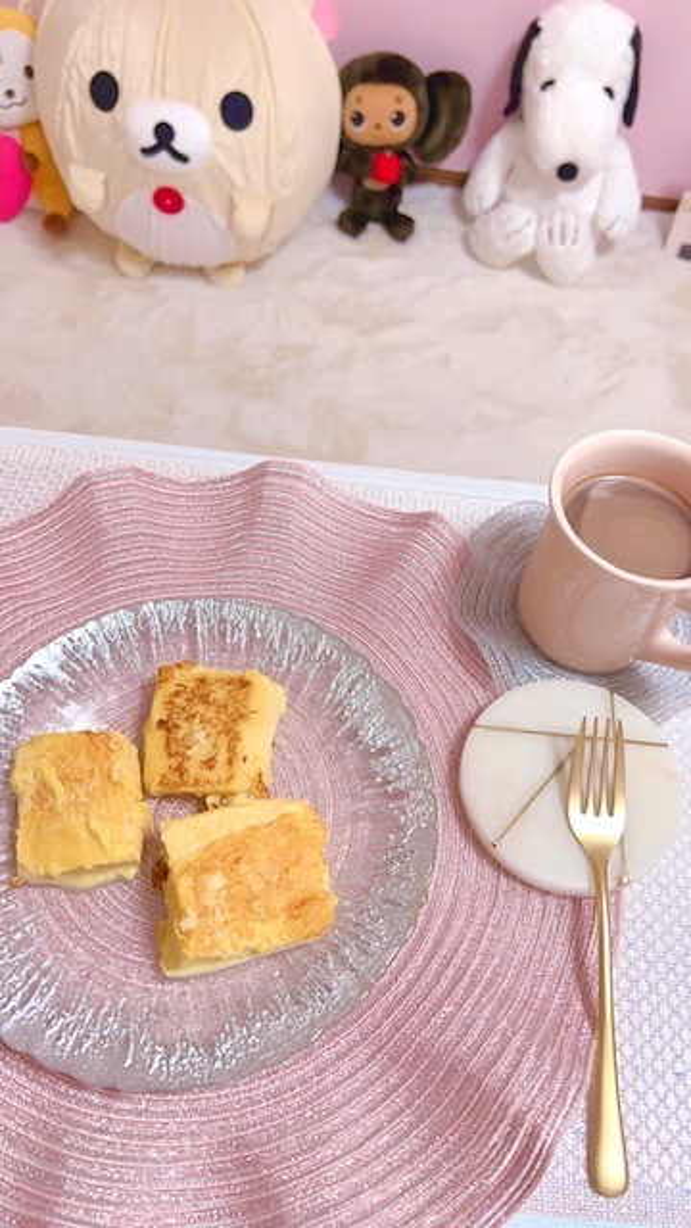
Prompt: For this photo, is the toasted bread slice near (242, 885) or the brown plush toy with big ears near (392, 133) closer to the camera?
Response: toasted bread slice

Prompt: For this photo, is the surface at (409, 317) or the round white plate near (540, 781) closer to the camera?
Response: round white plate near (540, 781)

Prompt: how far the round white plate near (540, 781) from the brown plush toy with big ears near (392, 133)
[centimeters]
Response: 90.1

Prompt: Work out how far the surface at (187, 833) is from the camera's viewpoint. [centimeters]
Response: 72.3

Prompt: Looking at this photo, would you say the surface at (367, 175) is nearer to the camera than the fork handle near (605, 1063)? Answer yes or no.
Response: no

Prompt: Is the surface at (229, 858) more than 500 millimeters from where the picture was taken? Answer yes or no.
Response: yes

